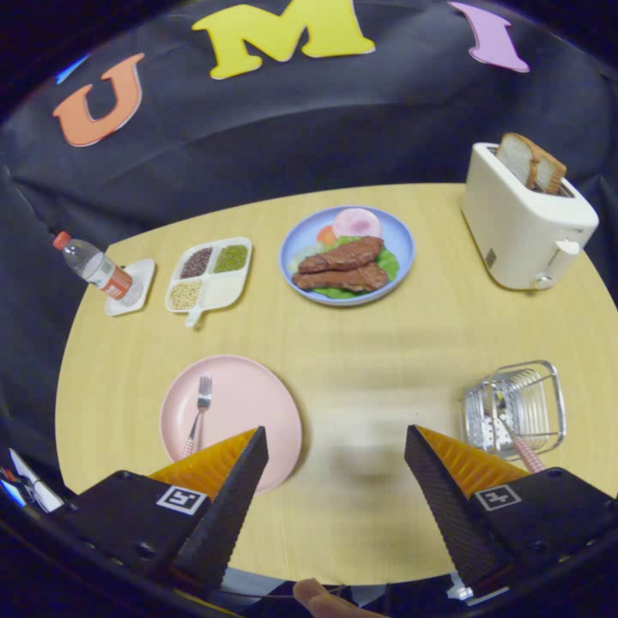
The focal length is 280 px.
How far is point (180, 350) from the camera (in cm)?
37.5
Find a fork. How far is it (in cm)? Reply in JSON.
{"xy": [205, 378], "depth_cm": 33.3}
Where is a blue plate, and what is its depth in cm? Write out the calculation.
Position in the image: (300, 237)
Opposite edges: (280, 255), (413, 255)
Size in the image = 413 - 280 = 133 px
Actual size ≈ 20.1 cm
Depth = focal length × actual size / size in the image = 280 × 20.1 / 133 = 42.3 cm
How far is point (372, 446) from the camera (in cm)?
27.6
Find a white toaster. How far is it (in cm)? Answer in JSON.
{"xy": [533, 228], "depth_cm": 23.5}
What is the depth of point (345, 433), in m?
0.29
